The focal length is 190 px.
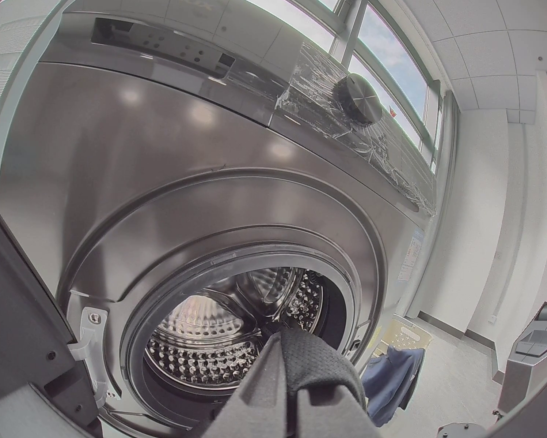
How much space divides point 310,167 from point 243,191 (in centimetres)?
7.1

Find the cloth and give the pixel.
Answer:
[318,363]

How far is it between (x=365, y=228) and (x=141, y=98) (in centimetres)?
27.8

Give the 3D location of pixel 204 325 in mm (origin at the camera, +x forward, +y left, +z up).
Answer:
(471, 198, -296)

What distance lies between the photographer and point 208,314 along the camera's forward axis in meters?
0.478

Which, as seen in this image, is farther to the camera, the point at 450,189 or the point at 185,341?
the point at 450,189

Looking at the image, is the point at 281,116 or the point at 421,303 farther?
the point at 421,303

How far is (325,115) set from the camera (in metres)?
0.171

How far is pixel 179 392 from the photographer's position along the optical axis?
0.699 ft

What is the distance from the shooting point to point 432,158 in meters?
1.739

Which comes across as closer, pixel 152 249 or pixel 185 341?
pixel 152 249

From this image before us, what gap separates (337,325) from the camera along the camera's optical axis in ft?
0.930

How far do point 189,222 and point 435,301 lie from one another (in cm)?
253.0

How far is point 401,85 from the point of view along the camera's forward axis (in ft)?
4.464

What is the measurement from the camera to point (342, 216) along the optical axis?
222 mm

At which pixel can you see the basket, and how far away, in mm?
(405, 330), 742 mm

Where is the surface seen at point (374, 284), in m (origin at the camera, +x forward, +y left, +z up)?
(0.282, -0.171, -0.109)

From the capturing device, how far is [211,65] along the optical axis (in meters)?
0.125

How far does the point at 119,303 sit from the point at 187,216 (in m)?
0.101
